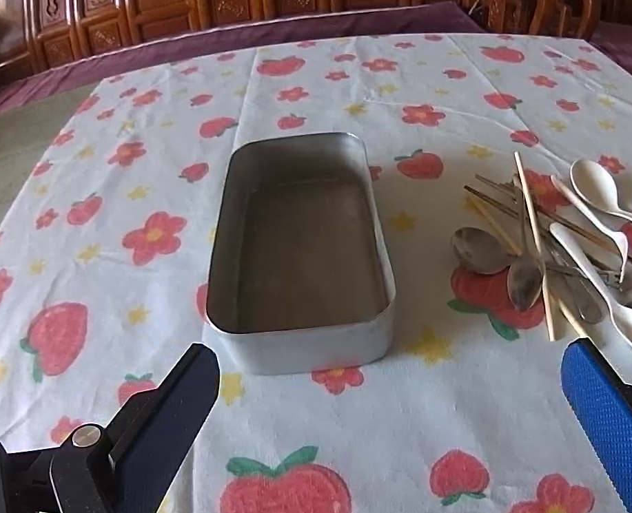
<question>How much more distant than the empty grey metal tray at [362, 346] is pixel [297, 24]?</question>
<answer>860 mm</answer>
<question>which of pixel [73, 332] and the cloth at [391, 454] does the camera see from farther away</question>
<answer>Pixel [73, 332]</answer>
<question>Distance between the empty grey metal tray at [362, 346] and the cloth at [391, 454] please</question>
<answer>72 mm</answer>
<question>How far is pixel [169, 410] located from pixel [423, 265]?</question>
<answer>275 mm</answer>
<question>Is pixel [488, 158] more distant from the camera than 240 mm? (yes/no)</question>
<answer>Yes</answer>
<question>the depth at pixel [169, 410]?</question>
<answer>92 mm</answer>
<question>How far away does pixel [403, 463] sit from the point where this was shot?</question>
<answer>233 mm</answer>
